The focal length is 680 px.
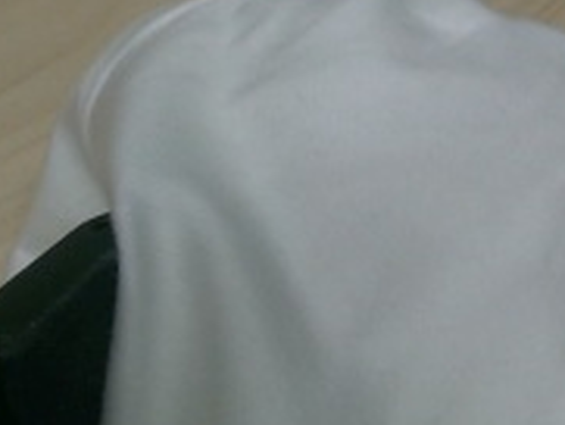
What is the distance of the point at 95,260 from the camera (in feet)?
0.273

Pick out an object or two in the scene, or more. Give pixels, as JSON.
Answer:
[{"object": "cloth", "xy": [382, 279]}]

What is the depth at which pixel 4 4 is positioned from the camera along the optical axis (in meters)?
0.223

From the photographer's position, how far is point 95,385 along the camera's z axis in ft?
0.269

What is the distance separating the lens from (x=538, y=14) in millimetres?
242

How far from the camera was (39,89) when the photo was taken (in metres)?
0.204

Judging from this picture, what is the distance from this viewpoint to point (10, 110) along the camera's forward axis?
19.9 cm

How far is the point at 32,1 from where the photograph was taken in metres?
0.225

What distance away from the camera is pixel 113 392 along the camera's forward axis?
0.085 meters
